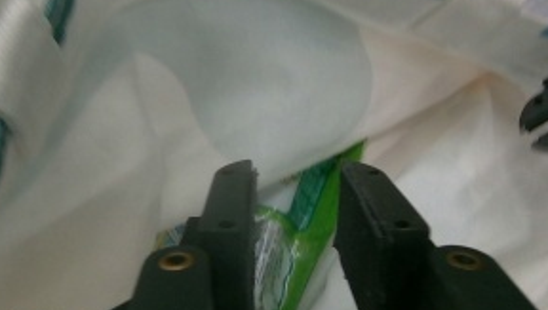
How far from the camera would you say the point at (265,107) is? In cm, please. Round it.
19 cm

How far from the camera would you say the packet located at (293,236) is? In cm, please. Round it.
21 cm

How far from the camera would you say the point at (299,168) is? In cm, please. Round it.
22 cm

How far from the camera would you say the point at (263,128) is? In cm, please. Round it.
19 cm

